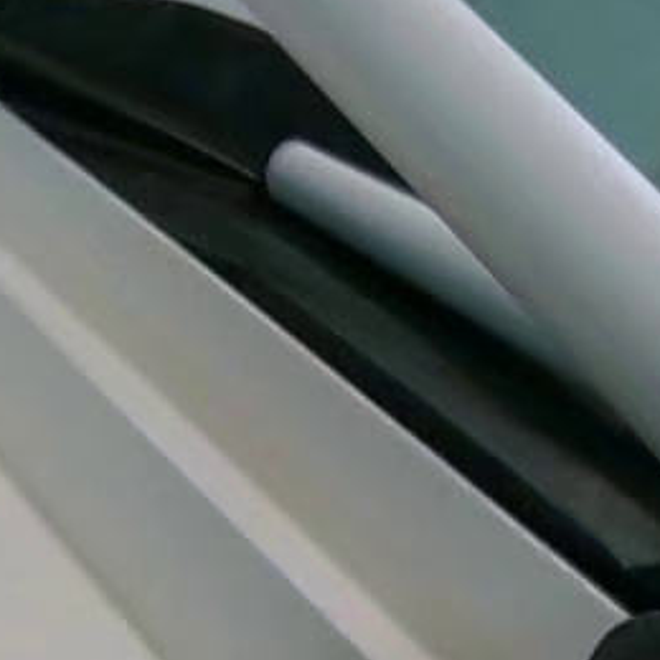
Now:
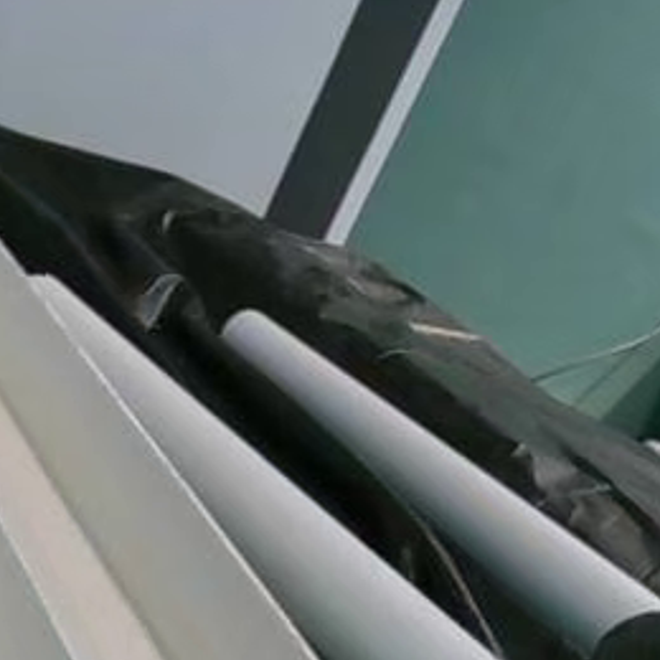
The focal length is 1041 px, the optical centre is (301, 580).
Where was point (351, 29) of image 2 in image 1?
out of view
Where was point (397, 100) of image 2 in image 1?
out of view
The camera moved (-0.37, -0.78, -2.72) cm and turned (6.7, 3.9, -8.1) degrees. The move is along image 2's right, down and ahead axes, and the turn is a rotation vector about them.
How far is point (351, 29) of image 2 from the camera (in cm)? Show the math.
Match in image 1: out of view, so can't triangulate
Depth ≈ 82.8 cm
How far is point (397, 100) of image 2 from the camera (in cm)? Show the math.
Match in image 1: out of view, so can't triangulate
Depth ≈ 87.6 cm
